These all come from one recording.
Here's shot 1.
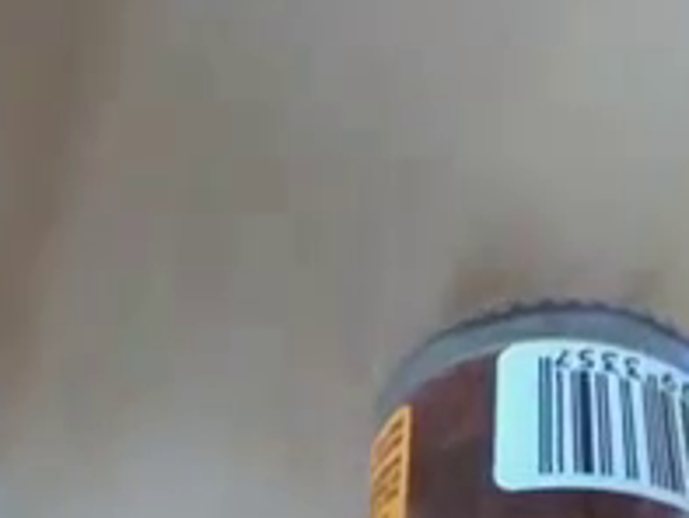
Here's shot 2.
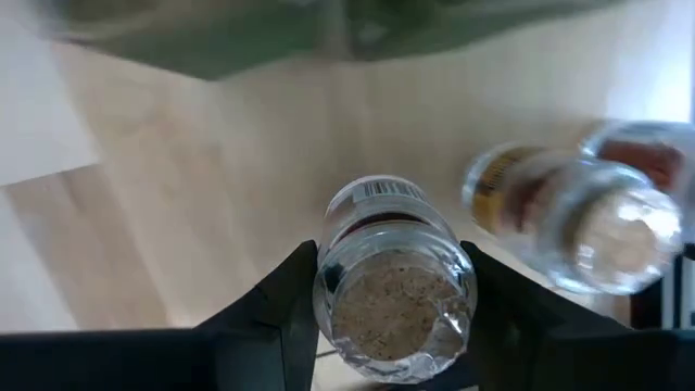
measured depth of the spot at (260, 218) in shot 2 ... 7.1 in.
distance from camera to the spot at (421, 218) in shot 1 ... 4.6 in.
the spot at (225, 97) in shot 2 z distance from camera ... 6.4 in.
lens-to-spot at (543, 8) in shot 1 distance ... 4.5 in.
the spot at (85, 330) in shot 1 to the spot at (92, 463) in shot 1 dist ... 0.6 in.
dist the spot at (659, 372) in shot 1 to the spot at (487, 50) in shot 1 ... 1.4 in.
